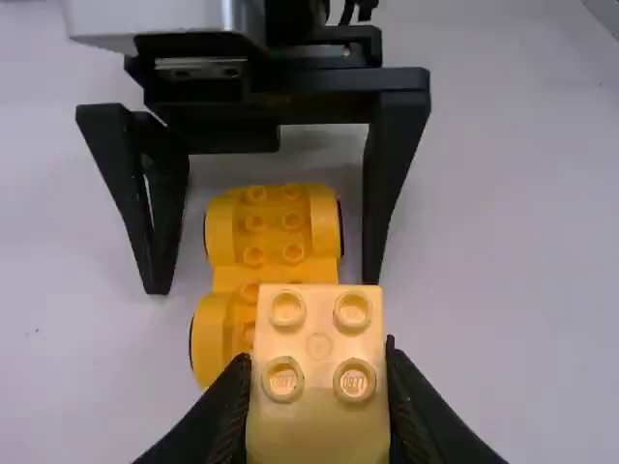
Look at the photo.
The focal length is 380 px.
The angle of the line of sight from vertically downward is 33°.
